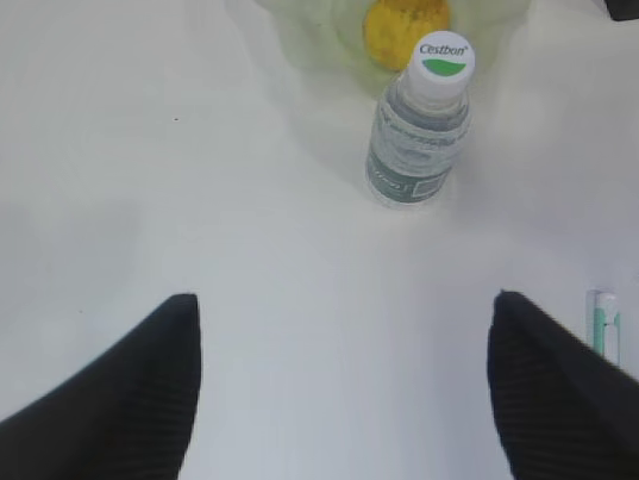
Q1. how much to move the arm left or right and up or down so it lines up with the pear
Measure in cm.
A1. 4.9 cm right, 3.1 cm up

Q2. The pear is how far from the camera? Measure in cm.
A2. 43.4 cm

